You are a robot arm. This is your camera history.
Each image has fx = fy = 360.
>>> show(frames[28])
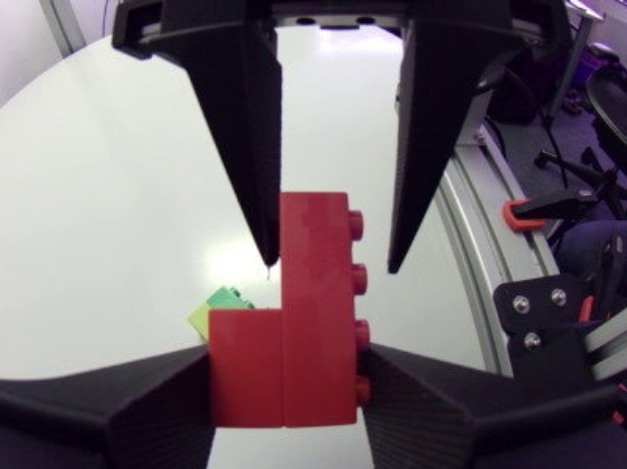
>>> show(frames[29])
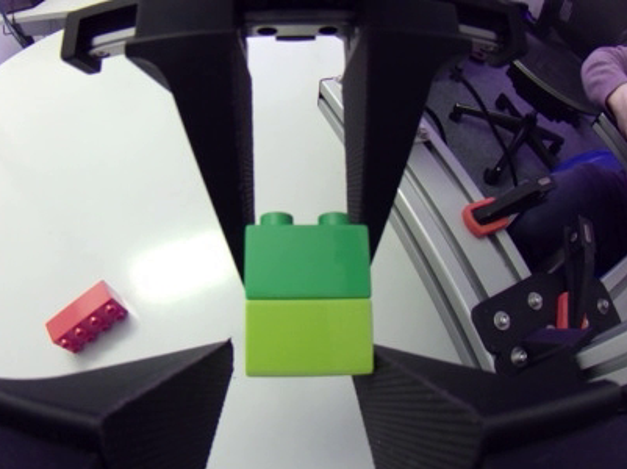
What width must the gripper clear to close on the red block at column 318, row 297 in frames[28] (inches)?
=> 0.7 in
